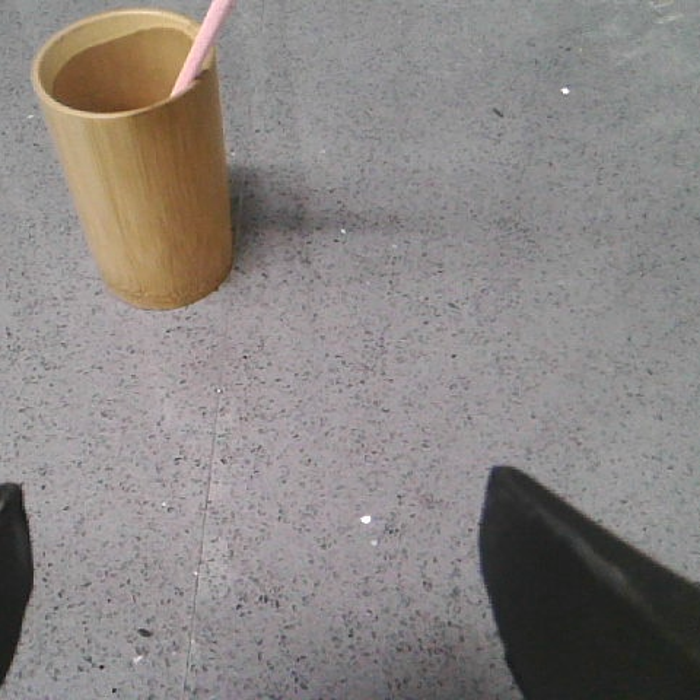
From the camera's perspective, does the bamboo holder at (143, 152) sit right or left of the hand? left
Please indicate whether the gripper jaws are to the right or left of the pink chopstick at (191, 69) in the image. right
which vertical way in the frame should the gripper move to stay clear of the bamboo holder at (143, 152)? down
